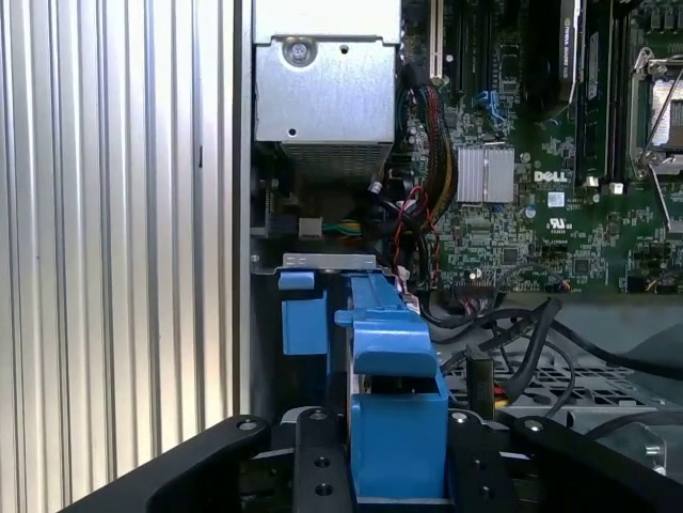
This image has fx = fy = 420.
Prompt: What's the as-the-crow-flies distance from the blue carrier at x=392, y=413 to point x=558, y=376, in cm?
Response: 27.5 cm.

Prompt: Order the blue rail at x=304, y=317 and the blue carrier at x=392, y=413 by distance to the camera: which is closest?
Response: The blue carrier.

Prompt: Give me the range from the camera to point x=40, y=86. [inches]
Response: 13.7 in.

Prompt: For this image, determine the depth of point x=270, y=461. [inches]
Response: 4.1 in.

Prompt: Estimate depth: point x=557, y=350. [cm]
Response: 34.0 cm.

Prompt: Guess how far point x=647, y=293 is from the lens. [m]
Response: 0.337 m.

